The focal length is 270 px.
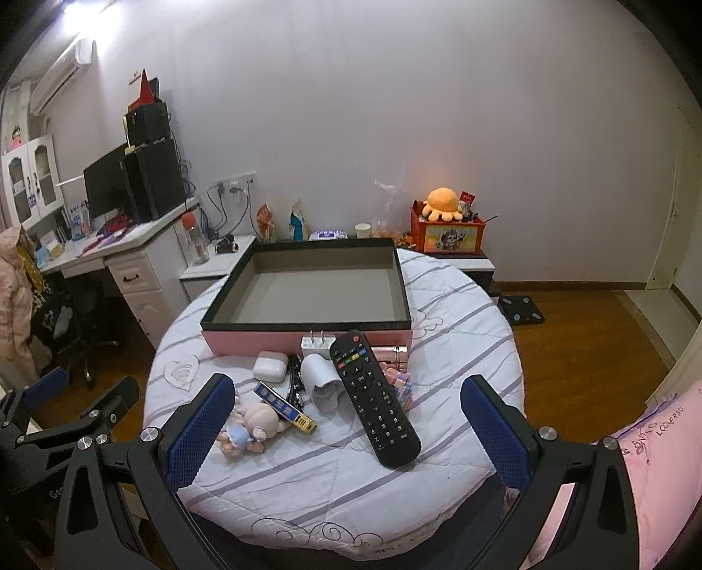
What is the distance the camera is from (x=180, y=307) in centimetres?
114.3

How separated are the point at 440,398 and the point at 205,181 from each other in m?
1.49

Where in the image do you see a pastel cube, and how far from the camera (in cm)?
[402, 388], 26.0 cm

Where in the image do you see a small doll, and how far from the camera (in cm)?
[252,428], 24.1 cm

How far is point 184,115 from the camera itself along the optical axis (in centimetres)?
97.7

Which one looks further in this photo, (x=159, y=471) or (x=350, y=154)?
(x=350, y=154)

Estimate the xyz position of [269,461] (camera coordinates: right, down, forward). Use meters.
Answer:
(-0.078, 0.164, 0.235)

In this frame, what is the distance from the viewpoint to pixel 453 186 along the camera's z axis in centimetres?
120.2

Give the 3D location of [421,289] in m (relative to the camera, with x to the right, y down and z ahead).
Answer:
(0.130, -0.020, 0.451)

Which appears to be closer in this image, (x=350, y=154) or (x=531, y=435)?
(x=531, y=435)

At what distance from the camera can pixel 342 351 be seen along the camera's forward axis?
0.29 m

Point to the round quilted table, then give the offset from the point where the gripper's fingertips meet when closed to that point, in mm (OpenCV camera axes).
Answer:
(461, 351), offset (153, 31, 205)

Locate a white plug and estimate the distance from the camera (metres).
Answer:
(317, 344), 0.310 metres

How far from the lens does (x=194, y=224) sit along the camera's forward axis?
3.583 ft

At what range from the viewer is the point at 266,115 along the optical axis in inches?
40.48

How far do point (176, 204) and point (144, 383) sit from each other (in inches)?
38.76

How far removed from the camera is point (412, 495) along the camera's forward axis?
19.7cm

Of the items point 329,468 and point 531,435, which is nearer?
point 531,435

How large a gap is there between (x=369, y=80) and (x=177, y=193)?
108.1cm

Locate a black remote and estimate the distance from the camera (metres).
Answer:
[373,397], 0.254 metres

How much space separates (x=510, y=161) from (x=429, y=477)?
4.852 feet

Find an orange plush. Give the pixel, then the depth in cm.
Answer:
[443, 206], 109.3 cm

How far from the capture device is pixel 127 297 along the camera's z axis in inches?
39.76
